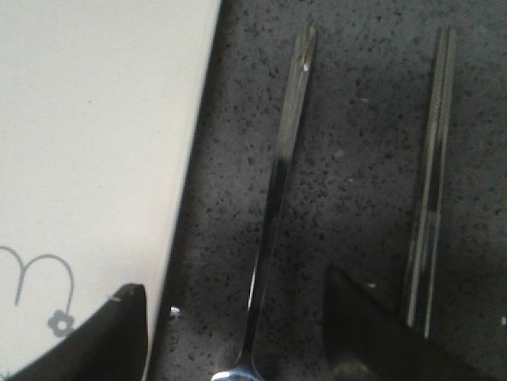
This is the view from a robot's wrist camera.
To point my fingers straight at the slim silver utensil handle at pixel 303,49, up or down in my image? Use a full sentence.
For pointing at the slim silver utensil handle at pixel 303,49, the required shift in the wrist image is up.
By how much should the gripper move forward to bring its tips level with the slim silver utensil handle at pixel 303,49? Round it. Use a full sentence.
Along the tool axis, the slim silver utensil handle at pixel 303,49 sits beyond the tool tip by 4 inches.
Sideways move to line up with the slim silver utensil handle at pixel 303,49, please. Round it. Use a full sentence.
Measured sideways from the fingers, the position of the slim silver utensil handle at pixel 303,49 is 1 inch right.
